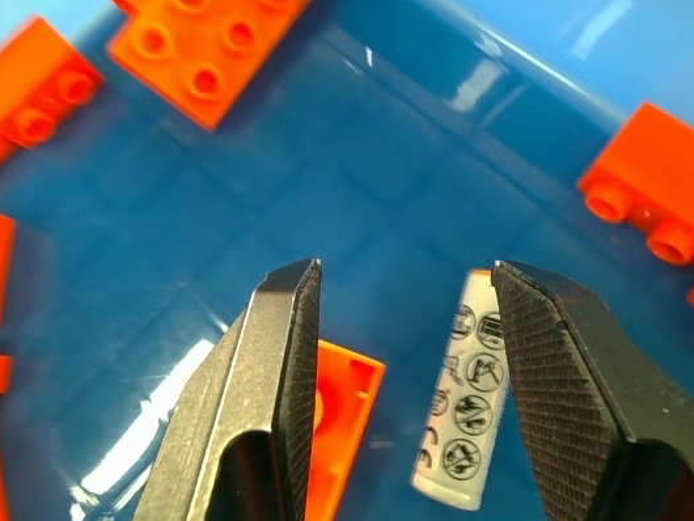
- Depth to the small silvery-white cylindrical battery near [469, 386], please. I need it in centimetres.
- The small silvery-white cylindrical battery near [469, 386] sits about 11.3 cm away.
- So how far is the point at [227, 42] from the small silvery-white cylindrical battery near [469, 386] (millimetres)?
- I get 103 mm.
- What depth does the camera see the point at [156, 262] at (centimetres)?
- It's 13.3 cm away.
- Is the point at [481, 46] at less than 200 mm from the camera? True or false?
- True.
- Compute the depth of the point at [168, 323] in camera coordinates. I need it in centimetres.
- Looks like 13.0 cm.
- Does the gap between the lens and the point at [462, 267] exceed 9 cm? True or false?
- True.
